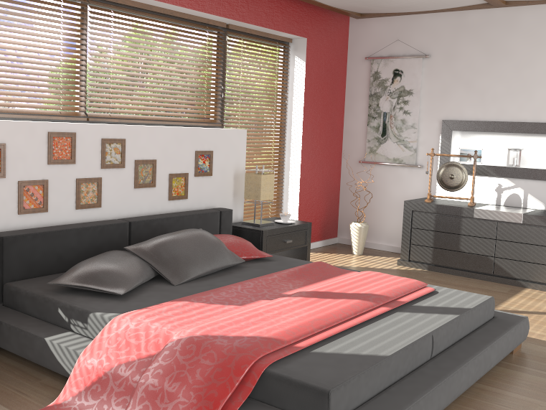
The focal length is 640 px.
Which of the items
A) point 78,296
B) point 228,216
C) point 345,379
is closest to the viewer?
point 345,379

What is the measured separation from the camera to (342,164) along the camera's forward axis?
273 inches

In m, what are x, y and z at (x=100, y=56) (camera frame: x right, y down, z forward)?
(-1.21, -1.04, 4.40)

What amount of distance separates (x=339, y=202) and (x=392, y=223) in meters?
0.65

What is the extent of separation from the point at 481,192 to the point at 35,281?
13.8ft

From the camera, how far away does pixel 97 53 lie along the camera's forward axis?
173 inches

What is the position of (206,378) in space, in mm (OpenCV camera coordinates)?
(-250, 654, 2416)

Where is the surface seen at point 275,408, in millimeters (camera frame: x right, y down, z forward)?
(7, 755, 2377)

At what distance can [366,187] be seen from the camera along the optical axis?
6.77 meters

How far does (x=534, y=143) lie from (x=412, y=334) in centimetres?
372

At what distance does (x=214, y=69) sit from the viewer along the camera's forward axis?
17.9 feet

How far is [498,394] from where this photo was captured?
3.10 m

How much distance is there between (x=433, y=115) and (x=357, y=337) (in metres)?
3.92

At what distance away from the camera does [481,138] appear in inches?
247

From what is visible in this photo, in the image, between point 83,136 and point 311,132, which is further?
point 311,132

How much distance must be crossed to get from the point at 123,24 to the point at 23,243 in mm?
1828

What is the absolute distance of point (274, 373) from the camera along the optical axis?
2407 mm

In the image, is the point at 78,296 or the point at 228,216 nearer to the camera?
the point at 78,296

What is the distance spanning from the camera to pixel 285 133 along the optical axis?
6.37 m

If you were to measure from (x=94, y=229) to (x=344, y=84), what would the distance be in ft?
12.2

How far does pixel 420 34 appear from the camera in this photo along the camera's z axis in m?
6.31

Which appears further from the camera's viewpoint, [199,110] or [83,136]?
[199,110]

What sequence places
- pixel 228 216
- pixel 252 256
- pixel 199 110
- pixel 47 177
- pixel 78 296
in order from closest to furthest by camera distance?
pixel 78 296
pixel 47 177
pixel 252 256
pixel 228 216
pixel 199 110
